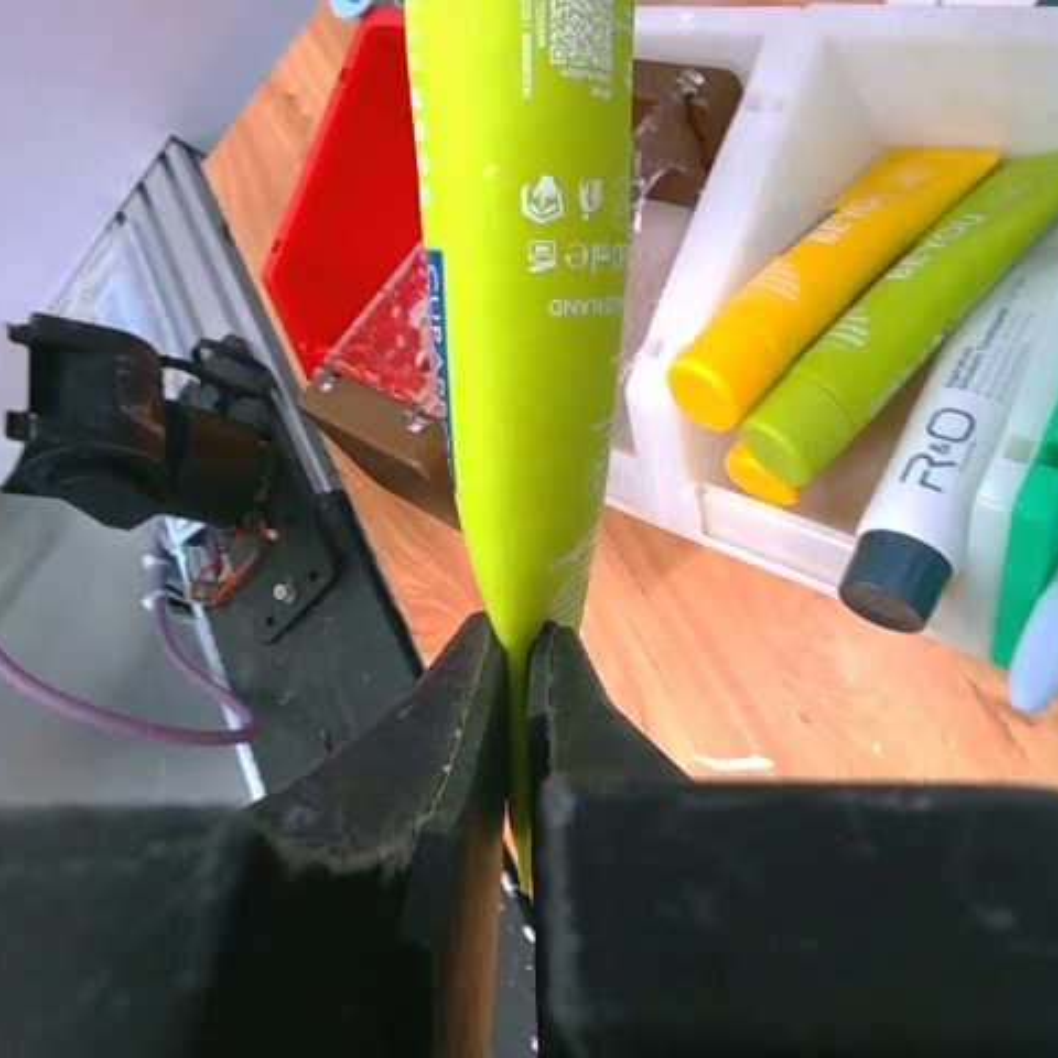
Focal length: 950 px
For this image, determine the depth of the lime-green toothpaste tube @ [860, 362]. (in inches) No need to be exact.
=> 11 in
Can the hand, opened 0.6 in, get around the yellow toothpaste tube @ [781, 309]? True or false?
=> false
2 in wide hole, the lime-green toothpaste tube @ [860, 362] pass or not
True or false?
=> true
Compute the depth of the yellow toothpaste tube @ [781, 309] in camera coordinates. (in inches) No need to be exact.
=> 12 in
